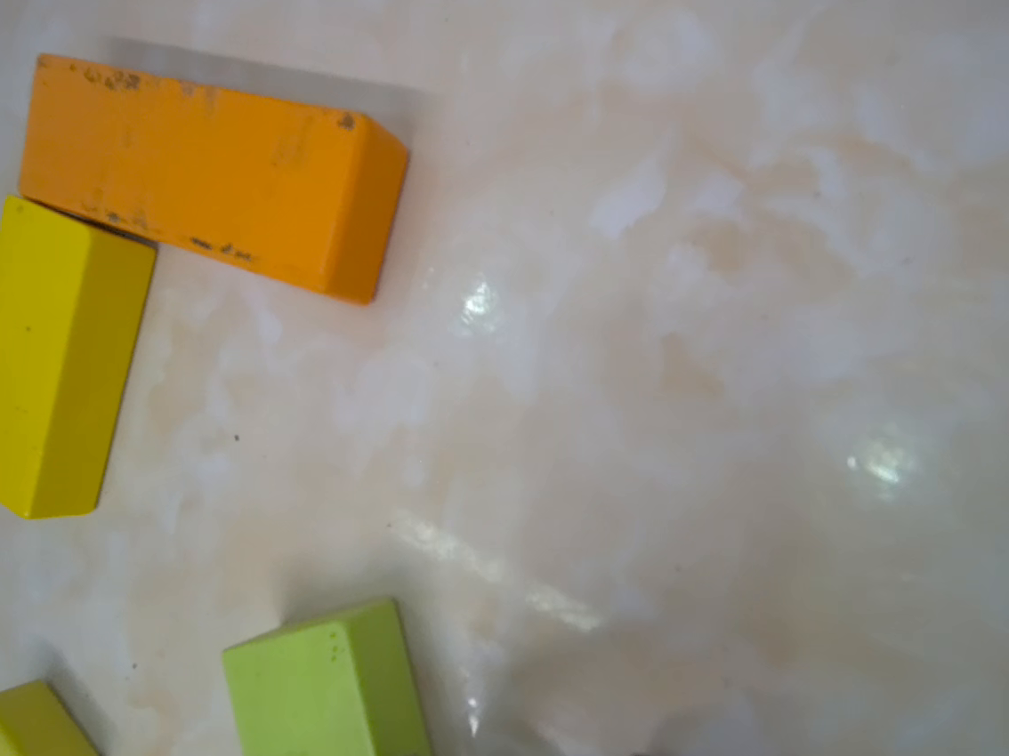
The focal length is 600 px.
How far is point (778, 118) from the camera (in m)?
0.09
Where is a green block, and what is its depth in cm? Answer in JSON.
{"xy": [318, 681], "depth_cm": 9.8}
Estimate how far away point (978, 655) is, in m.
0.08
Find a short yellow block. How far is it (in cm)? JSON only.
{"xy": [69, 274], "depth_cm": 12.2}
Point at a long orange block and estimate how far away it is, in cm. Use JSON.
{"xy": [260, 181], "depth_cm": 10.5}
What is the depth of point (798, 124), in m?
0.09
